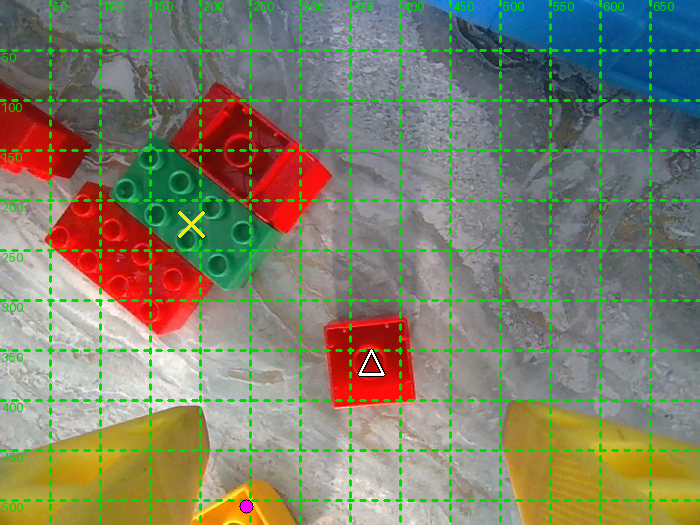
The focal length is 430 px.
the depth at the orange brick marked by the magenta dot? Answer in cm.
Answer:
16.8
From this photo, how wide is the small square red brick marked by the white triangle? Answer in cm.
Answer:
3.1
